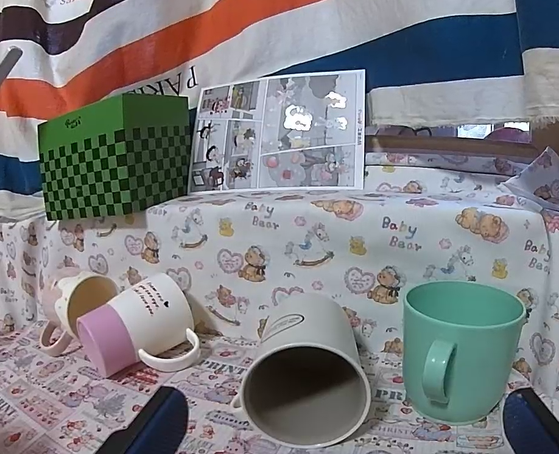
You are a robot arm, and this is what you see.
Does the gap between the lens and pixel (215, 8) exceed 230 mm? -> yep
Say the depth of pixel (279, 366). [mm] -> 309 mm
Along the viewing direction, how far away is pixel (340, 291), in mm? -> 347 mm
